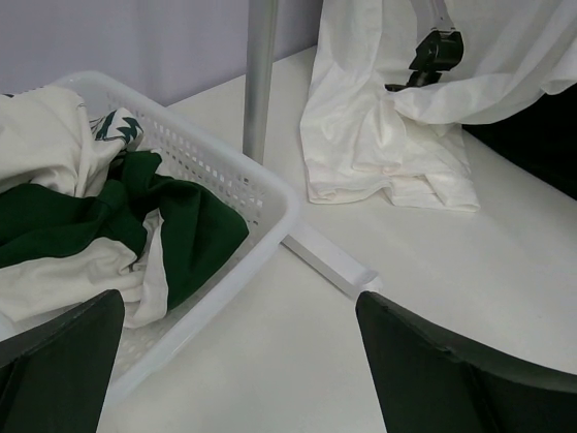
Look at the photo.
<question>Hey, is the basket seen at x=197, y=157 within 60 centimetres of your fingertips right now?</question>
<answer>Yes</answer>
